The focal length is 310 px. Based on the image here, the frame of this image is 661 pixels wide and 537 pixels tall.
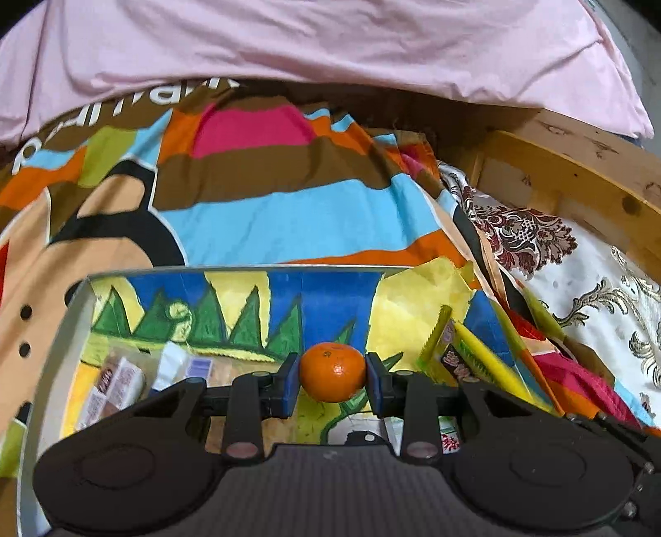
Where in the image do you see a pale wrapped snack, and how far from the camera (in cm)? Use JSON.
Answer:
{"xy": [117, 386], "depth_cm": 15.8}

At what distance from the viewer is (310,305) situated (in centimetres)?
26.0

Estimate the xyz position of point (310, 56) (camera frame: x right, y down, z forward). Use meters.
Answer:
(-0.031, -0.328, 0.345)

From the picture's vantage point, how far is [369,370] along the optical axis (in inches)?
4.87

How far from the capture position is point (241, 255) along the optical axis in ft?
0.938

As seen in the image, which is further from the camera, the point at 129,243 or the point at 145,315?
the point at 129,243

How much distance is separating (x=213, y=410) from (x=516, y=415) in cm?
9.4

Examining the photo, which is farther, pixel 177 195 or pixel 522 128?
pixel 522 128

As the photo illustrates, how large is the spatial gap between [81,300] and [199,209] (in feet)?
0.497

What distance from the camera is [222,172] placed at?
0.997ft

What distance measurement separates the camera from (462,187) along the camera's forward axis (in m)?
0.420

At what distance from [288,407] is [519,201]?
0.528 metres

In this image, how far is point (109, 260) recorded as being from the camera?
0.241m

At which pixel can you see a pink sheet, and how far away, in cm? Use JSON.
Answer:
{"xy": [330, 41], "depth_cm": 34.1}

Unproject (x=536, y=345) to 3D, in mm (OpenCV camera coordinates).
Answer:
(183, 53, 227)

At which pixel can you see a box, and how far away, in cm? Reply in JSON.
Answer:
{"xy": [78, 302], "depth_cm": 20.2}

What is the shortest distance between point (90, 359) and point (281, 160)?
0.285 meters

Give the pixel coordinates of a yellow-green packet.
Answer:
(462,355)

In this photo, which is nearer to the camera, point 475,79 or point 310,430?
point 310,430

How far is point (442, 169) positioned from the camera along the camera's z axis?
481mm

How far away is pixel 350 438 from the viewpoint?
7.37 inches
